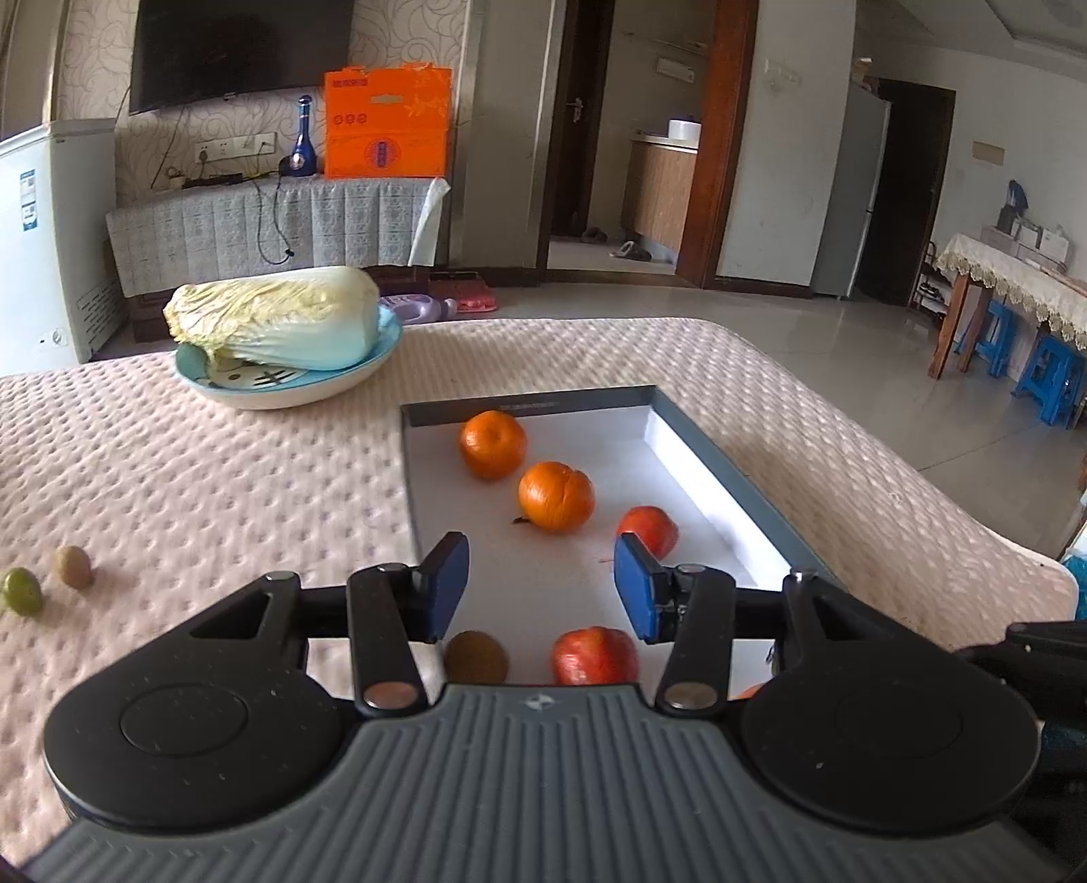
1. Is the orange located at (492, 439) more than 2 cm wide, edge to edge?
yes
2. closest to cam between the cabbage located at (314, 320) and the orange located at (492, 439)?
The orange is in front.
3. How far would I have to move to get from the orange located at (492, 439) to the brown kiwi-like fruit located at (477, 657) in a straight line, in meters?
My estimate is 0.135 m.
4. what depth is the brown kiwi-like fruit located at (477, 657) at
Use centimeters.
Estimated at 17.9 cm.
